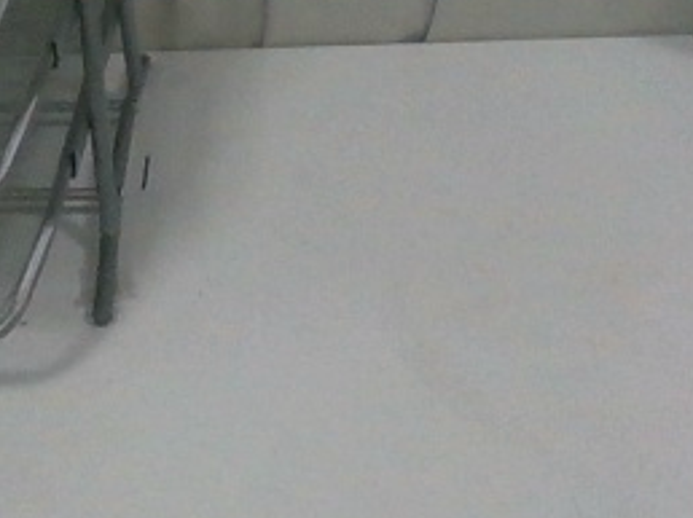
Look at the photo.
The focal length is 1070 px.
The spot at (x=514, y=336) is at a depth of 20.4 in.
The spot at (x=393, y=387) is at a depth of 19.2 in.
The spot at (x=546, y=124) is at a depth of 26.4 in.
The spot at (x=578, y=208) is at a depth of 23.8 in.
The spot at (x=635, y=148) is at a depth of 25.7 in.
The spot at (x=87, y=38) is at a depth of 19.5 in.
